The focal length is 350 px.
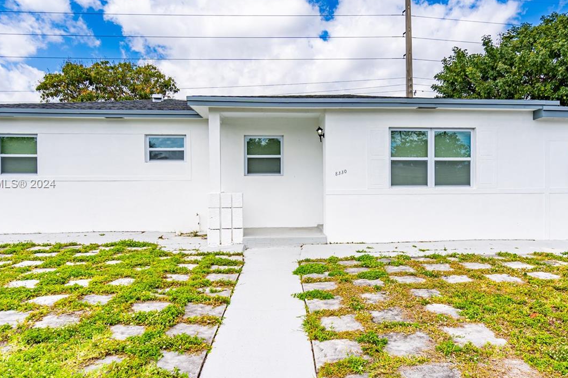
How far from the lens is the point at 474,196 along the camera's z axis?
21.9 ft

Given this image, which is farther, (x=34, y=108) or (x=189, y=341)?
(x=34, y=108)

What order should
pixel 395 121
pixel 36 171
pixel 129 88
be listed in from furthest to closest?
1. pixel 129 88
2. pixel 36 171
3. pixel 395 121

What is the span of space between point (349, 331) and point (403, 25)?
11945 mm

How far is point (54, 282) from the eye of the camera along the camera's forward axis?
4.47 metres

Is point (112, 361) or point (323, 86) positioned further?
point (323, 86)

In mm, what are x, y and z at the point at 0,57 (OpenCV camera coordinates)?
(-13732, -6478, 18306)

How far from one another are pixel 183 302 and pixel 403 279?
2.66 meters

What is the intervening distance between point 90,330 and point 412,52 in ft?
40.6

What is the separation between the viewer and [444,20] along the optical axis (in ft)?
46.0

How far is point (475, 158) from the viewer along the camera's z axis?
21.8 feet

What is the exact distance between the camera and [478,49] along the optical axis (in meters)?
14.8

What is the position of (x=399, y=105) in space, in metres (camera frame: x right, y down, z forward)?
(2.22, -1.56, 6.32)

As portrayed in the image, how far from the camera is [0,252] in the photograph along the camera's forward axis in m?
6.33

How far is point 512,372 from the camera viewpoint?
217cm

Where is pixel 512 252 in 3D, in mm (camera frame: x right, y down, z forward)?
(3947, 1092, 5613)

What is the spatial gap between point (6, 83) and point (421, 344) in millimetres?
25615

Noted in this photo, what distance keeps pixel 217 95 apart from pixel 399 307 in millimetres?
4772

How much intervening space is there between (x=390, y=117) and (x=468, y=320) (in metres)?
4.41

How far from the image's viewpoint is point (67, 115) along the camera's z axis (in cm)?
775

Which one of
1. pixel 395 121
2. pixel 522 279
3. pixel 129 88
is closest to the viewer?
pixel 522 279

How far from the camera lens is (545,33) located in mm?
13909

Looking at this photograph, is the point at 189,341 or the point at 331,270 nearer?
the point at 189,341
